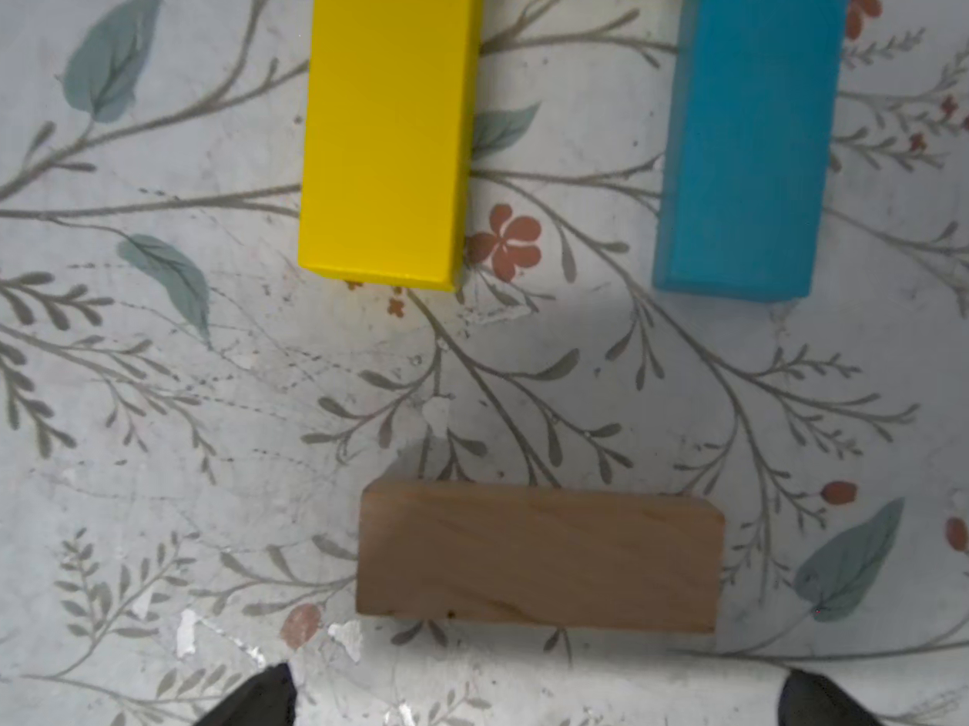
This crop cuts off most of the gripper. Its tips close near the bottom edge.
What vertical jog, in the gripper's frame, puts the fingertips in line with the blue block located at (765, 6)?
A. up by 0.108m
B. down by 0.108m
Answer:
A. up by 0.108m
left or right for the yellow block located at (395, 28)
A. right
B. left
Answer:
B. left
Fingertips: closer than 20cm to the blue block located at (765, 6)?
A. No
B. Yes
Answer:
B. Yes
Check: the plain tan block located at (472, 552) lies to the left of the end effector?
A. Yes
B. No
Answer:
A. Yes
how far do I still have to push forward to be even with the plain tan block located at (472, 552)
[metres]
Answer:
0.019m
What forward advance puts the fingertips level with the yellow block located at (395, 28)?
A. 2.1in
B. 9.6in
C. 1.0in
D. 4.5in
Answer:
A. 2.1in
